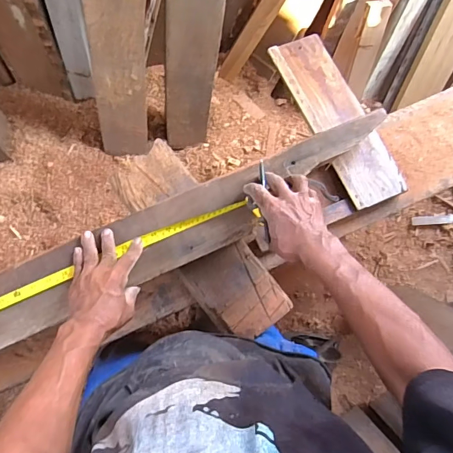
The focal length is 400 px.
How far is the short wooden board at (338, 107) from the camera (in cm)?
82.5
